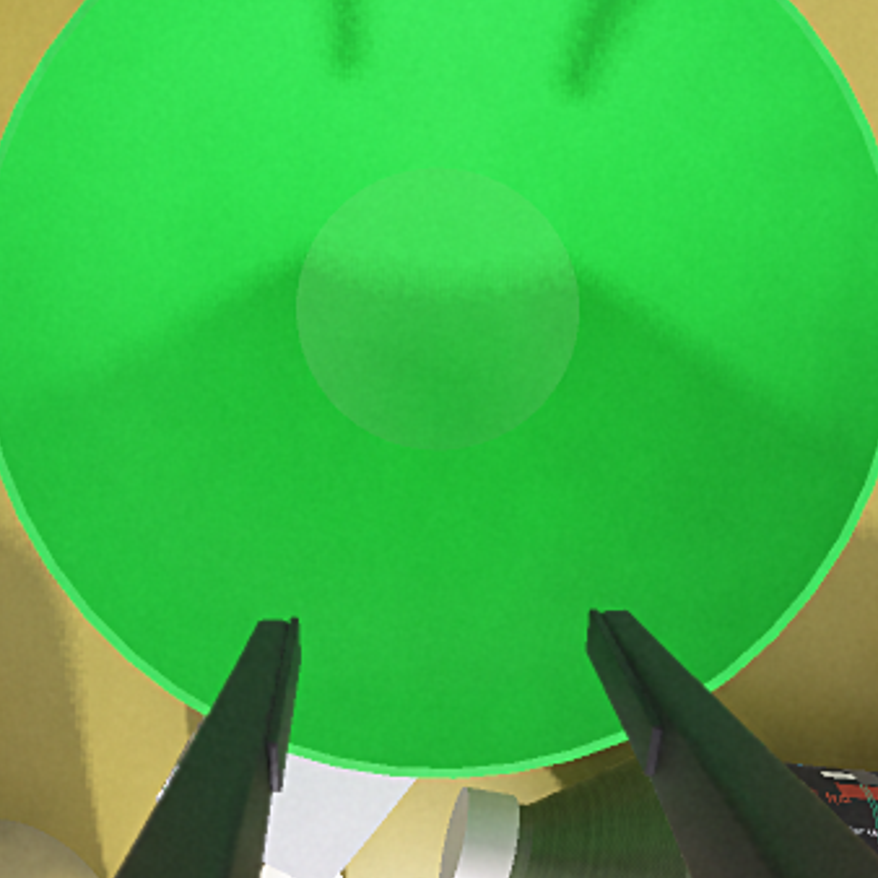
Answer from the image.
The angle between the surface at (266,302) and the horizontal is 47 degrees.
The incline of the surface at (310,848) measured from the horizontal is 0 degrees.
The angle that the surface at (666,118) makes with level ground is 53 degrees.
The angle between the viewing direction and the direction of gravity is 9 degrees.
